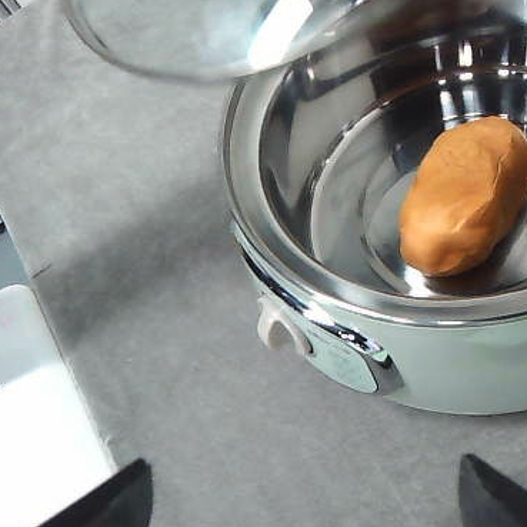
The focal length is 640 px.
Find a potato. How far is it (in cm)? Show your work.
Position in the image: (467, 196)
Opposite edges: (427, 275), (505, 119)
Size in pixels = sqrt((505 - 427)^2 + (275 - 119)^2) = 174 px
Physical size ≈ 8.9 cm
Distance from the camera = focal length * physical size / size in pixels = 640 * 8.9 / 174 = 32.7 cm
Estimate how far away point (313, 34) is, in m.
0.365
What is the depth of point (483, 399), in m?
0.323
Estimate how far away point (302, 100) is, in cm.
37.9
